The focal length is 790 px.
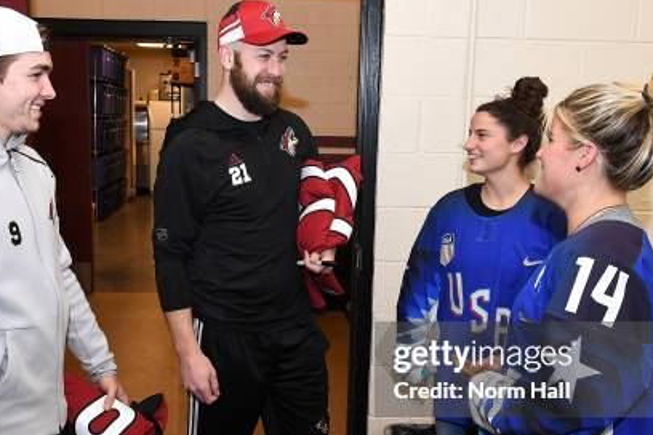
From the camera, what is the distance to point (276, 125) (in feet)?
7.81

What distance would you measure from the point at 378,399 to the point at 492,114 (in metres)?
1.31

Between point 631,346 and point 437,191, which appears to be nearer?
point 631,346

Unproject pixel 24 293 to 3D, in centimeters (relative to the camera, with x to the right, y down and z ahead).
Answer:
(-63, 16, 162)

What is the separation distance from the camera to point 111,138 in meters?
12.5

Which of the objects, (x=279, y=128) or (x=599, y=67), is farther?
(x=599, y=67)

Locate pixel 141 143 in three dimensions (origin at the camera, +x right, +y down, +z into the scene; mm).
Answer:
(-3759, -1511, 15999)

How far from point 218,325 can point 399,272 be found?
97 centimetres

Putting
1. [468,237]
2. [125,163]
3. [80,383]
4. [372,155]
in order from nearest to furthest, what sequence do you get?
[80,383]
[468,237]
[372,155]
[125,163]

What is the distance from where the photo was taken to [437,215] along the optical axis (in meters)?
2.39

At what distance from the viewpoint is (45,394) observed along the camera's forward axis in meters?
1.68

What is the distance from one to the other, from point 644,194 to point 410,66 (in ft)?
3.41

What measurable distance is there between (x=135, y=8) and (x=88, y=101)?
1.55 m

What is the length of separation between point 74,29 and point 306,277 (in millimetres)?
3422

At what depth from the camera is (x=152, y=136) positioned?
16.5m

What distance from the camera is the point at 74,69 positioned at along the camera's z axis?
666 centimetres

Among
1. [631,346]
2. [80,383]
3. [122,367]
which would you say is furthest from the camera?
[122,367]

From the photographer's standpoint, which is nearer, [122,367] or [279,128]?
[279,128]

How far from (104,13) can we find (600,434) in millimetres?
4595

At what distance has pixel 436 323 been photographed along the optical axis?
2363 millimetres

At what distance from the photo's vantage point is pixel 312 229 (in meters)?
2.26

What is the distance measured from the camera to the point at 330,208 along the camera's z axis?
2.27 meters

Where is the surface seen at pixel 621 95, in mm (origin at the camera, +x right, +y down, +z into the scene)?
(557, -230, 1541)
